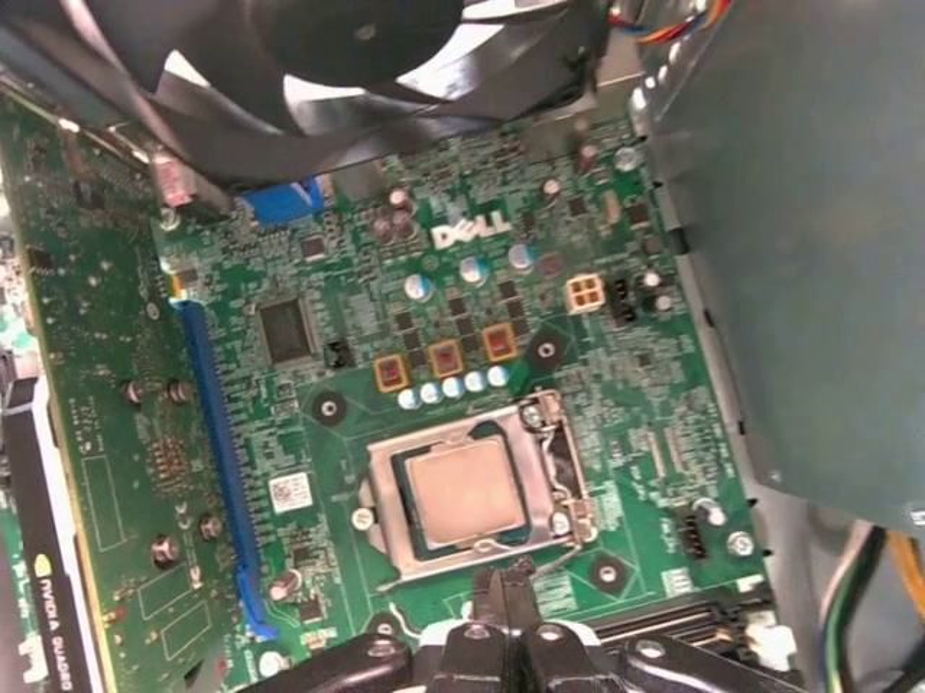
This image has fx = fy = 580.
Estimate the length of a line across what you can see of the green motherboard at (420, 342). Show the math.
Real span ≈ 17.9 cm
Endpoints: (55, 406), (684, 296)
Span in pixels = sqrt((684 - 55)^2 + (406 - 296)^2) = 639 px
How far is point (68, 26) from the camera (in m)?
0.090
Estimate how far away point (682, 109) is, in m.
0.177
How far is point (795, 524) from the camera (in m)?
0.192
